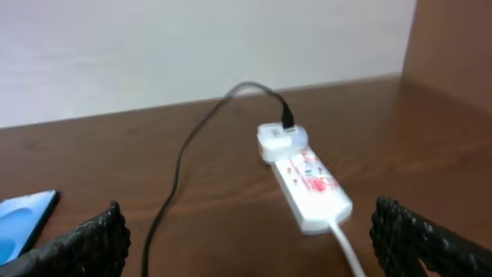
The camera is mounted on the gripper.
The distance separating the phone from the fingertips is 15 inches.
